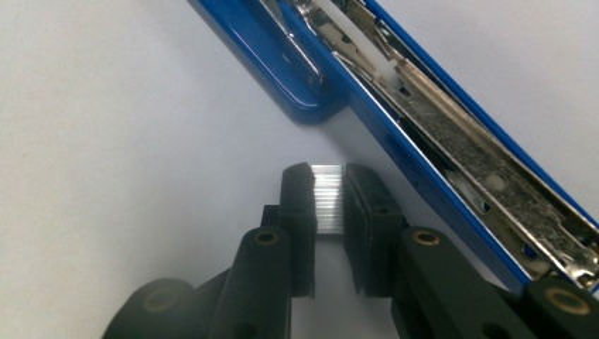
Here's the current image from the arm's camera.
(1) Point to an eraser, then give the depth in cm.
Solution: The camera can't see the eraser from here.
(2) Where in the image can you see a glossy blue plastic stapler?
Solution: (394, 120)
